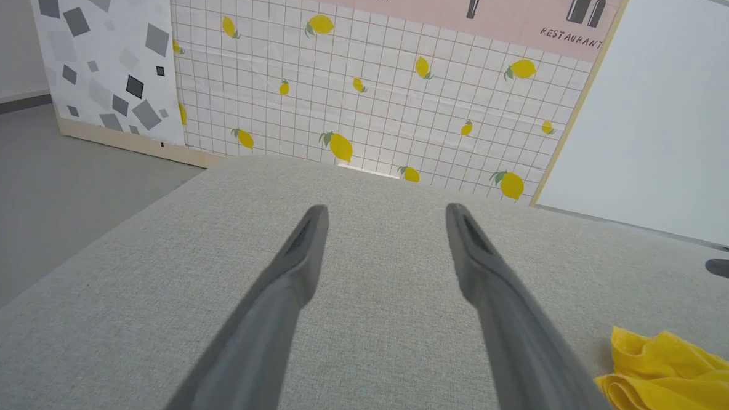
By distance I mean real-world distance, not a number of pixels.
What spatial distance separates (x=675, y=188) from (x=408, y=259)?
1.362 meters

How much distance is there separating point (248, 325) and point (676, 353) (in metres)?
0.345

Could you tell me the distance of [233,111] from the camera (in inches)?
40.58

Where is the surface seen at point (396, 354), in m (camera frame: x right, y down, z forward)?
(0.024, 0.113, 0.229)

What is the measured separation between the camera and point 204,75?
98.0 centimetres

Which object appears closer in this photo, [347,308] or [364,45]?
[347,308]

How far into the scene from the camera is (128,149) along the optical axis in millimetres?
1198

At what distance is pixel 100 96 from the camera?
3.582ft

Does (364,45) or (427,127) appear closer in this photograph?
(364,45)

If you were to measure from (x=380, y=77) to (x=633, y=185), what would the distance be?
1.044 m

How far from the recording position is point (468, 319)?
0.262 meters

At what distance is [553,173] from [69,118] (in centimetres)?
190.5

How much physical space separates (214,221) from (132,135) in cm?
112.8

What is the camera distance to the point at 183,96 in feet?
3.386

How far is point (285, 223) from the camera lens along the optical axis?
1.140 feet

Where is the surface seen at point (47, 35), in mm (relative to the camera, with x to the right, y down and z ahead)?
(-1124, -598, 1001)

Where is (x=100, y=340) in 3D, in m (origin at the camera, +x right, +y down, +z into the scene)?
(-0.188, 0.097, 0.214)

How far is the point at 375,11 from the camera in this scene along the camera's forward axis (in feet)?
2.638

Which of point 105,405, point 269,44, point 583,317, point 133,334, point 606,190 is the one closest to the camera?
point 105,405

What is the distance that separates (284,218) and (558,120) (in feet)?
2.913

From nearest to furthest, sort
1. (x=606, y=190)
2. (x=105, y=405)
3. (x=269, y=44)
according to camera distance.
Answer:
(x=105, y=405), (x=269, y=44), (x=606, y=190)

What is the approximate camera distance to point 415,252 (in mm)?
330
